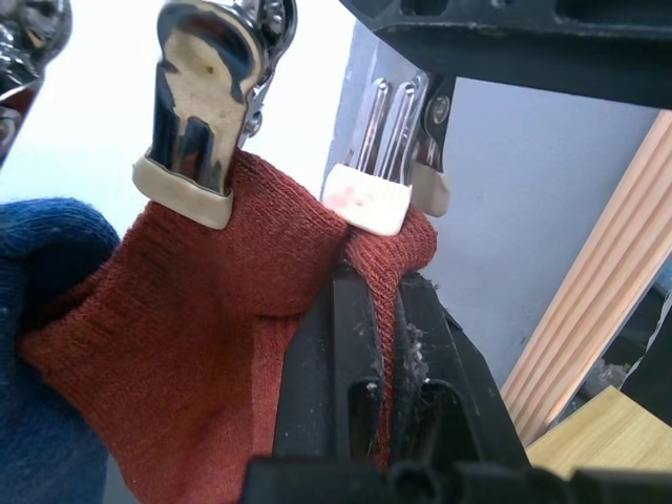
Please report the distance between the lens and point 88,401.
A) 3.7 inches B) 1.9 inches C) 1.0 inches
A) 3.7 inches
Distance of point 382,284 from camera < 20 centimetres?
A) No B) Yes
B) Yes
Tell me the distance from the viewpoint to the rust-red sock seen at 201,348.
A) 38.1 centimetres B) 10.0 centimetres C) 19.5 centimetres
B) 10.0 centimetres
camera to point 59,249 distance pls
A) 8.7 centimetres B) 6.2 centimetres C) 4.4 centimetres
A) 8.7 centimetres
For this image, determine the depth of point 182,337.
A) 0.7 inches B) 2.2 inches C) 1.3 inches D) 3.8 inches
D) 3.8 inches
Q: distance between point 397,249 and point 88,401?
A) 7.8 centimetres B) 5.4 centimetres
A) 7.8 centimetres
